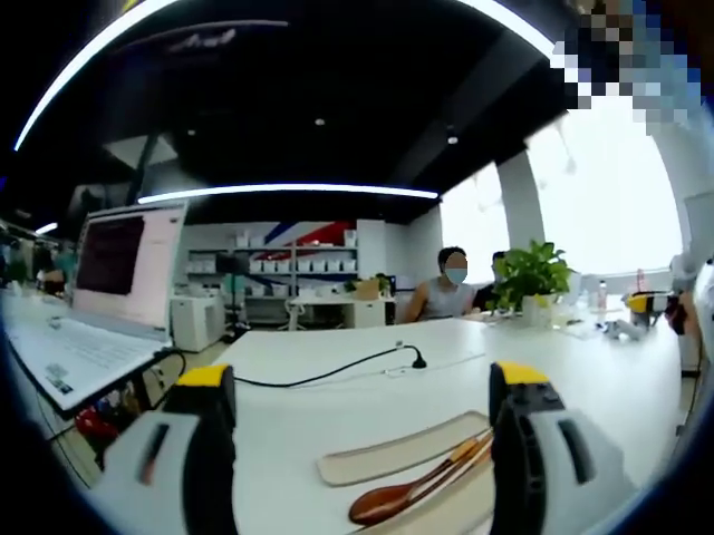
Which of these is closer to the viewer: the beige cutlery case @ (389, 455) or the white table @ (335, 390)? The beige cutlery case.
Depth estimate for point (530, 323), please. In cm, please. 77 centimetres.
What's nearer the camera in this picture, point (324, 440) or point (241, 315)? Point (324, 440).
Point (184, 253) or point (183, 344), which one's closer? Point (183, 344).
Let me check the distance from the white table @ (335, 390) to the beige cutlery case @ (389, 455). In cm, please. 22 centimetres.
